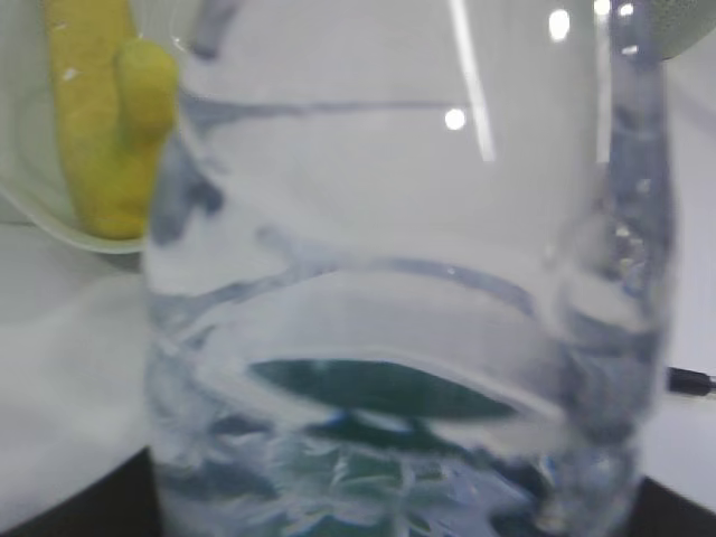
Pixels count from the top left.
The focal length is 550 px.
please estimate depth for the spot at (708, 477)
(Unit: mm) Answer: about 220 mm
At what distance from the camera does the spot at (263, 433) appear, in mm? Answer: about 101 mm
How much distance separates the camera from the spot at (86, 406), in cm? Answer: about 17.2 cm
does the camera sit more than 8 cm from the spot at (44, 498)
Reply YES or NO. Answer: YES
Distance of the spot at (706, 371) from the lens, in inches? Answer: about 10.2 in
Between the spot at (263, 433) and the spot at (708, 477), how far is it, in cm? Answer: about 20.4 cm
